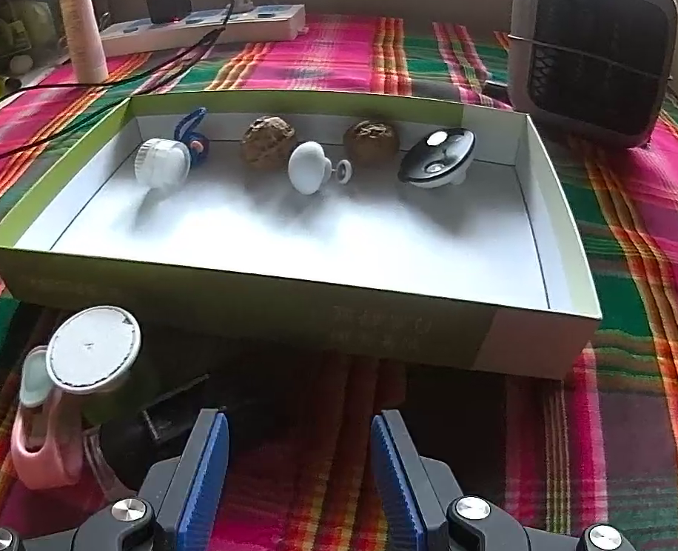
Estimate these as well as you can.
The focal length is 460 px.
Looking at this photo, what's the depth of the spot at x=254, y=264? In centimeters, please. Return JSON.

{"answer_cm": 19.2}

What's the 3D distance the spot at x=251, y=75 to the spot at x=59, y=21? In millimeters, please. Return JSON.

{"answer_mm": 382}

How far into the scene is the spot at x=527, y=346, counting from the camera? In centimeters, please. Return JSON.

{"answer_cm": 14.1}

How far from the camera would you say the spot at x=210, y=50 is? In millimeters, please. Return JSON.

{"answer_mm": 411}

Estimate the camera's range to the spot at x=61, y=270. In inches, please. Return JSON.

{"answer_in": 6.0}

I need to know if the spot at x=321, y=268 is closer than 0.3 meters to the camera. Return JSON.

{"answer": true}

